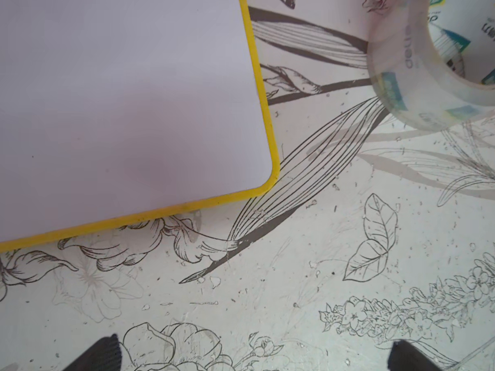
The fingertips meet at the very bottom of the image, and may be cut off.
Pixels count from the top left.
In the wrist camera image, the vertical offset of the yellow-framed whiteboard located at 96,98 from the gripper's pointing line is 5.9 cm up.
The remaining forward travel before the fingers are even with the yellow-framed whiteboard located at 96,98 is 13.7 cm.
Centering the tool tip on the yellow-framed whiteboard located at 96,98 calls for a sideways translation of 10.9 cm left.
